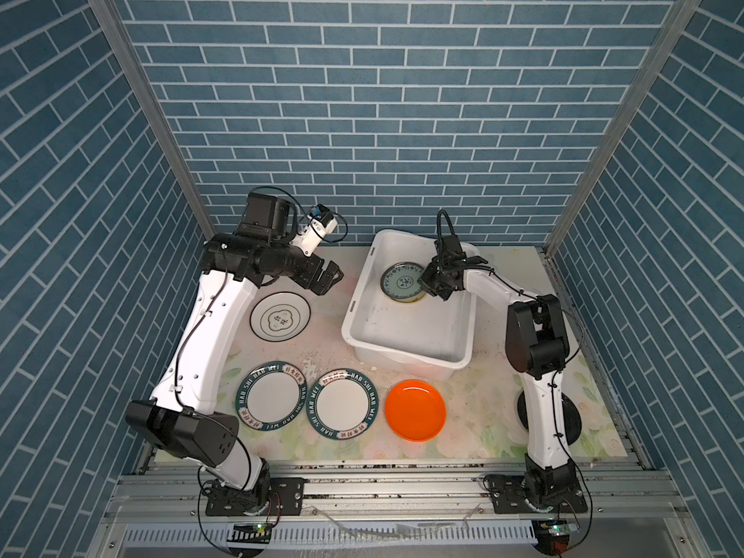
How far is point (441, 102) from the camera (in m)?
0.883
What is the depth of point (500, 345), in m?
0.992
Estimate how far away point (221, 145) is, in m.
0.973
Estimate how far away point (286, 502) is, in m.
0.737
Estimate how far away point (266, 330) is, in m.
1.025
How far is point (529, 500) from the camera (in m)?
0.721
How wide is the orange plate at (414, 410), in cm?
15.3
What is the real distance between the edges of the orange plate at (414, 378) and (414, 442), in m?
0.153
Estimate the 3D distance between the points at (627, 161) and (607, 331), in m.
0.461
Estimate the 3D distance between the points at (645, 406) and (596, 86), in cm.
79.5
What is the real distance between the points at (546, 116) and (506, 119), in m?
0.104
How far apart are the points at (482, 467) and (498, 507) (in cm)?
9.5
